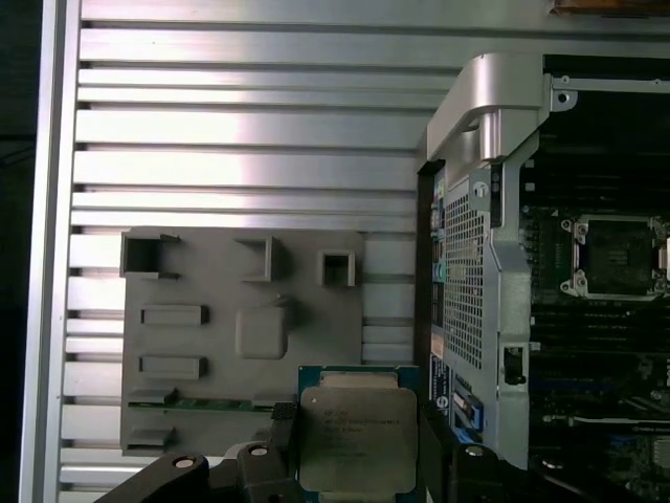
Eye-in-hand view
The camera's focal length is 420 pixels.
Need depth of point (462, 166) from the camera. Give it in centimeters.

It's about 29.5 cm away.

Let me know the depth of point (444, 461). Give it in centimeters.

Maybe 11.6 cm.

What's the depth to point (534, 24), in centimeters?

39.9 cm or so.

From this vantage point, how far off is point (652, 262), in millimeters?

Depth: 365 mm.

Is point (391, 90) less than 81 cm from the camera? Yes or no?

Yes.

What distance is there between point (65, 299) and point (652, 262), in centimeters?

approx 53.9 cm

